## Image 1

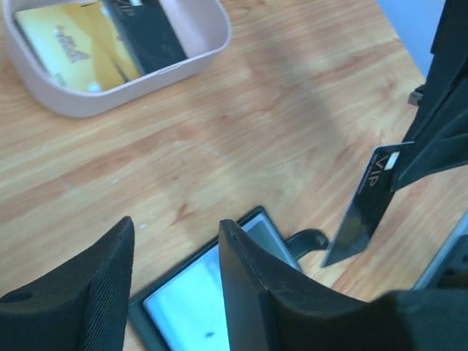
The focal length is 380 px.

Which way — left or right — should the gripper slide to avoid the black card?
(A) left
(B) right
(B)
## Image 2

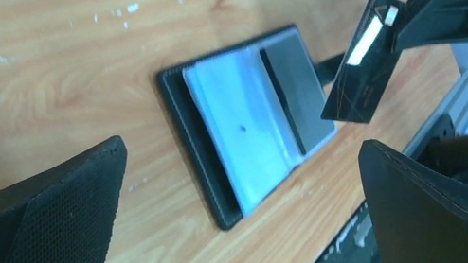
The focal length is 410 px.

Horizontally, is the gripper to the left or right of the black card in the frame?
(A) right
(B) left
(B)
